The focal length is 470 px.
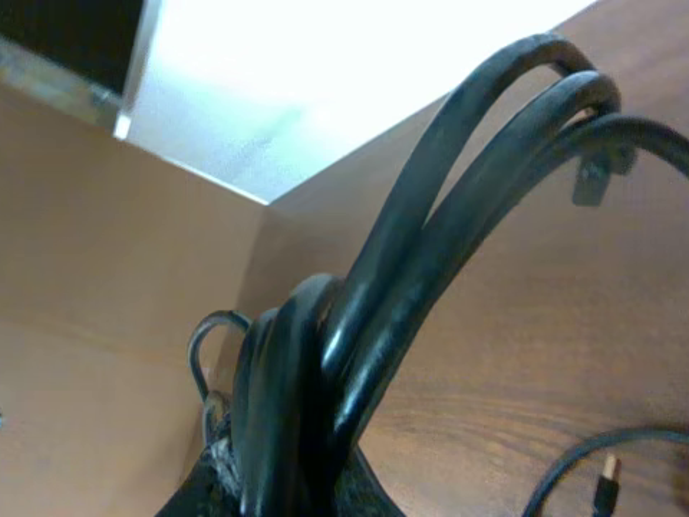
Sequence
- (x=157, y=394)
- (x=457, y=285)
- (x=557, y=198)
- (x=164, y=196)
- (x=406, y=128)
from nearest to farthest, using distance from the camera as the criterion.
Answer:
(x=557, y=198)
(x=457, y=285)
(x=406, y=128)
(x=157, y=394)
(x=164, y=196)

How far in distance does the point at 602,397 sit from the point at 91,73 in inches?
42.91

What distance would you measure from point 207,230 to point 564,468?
0.893m

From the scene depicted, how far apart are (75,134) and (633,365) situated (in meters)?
1.038

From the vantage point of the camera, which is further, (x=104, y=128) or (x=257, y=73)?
(x=104, y=128)

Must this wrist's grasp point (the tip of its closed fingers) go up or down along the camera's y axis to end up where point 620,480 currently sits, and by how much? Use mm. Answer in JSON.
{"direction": "down", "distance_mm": 97}

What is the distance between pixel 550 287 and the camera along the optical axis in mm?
382

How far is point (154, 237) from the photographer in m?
0.989

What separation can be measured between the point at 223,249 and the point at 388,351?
105.0 cm

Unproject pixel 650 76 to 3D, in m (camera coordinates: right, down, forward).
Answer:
(0.234, -0.140, 0.382)

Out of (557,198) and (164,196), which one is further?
(164,196)

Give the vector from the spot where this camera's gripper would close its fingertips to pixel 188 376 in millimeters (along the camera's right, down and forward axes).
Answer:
(-328, 222, 887)

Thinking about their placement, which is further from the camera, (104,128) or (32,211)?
(104,128)

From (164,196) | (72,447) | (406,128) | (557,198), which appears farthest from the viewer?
(164,196)

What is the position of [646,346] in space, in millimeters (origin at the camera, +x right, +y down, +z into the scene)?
(186, 55, 309)

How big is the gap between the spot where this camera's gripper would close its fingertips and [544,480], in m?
0.297

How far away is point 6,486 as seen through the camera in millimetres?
778

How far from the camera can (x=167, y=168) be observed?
1.034 metres

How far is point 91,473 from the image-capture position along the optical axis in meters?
0.854

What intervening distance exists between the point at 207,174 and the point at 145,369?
0.460 m

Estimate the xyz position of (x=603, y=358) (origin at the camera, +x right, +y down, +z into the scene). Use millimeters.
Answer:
(171, 66, 328)

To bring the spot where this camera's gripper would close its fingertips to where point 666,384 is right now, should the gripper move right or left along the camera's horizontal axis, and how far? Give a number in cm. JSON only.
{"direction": "right", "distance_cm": 19.8}

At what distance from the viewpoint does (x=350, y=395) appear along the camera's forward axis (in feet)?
0.201

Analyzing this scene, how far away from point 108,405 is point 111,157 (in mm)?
525

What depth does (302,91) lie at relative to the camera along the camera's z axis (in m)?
0.694

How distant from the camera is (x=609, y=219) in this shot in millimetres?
364

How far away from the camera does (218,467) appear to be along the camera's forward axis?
0.065m
